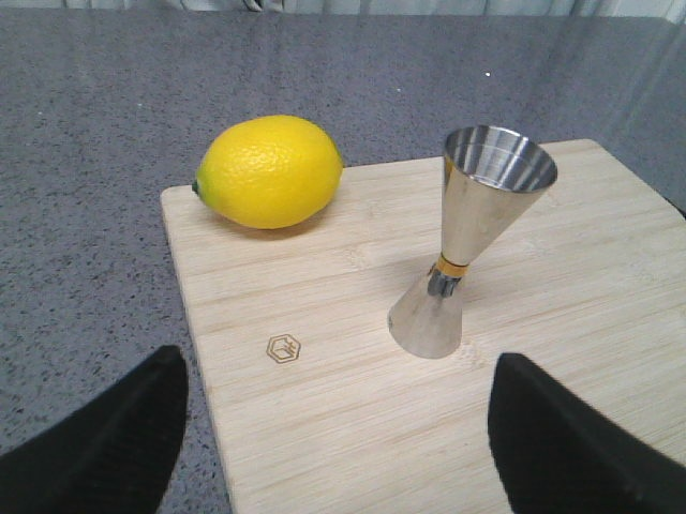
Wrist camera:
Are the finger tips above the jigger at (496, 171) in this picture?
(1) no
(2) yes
(1) no
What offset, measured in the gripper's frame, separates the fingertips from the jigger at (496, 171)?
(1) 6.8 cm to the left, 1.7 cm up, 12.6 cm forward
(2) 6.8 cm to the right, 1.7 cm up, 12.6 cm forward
(2) 6.8 cm to the right, 1.7 cm up, 12.6 cm forward
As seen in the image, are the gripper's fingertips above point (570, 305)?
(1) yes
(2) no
(2) no
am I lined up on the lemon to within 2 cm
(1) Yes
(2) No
(2) No
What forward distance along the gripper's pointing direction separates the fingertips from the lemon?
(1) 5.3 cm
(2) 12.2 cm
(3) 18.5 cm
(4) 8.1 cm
(3) 18.5 cm
